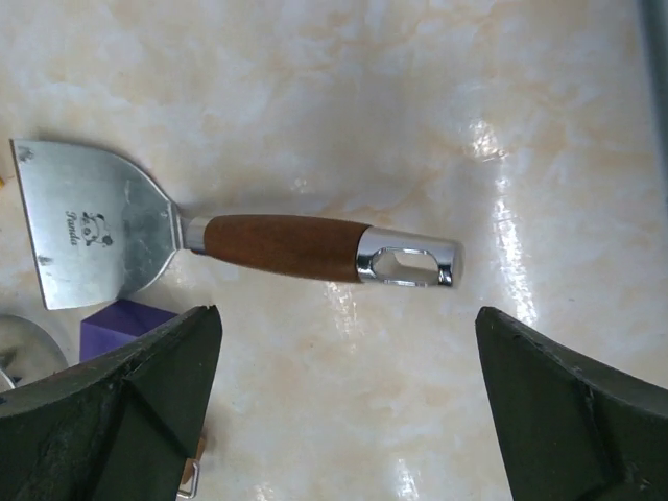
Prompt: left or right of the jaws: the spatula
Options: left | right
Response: left

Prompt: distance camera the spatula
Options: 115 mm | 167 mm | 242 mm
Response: 242 mm

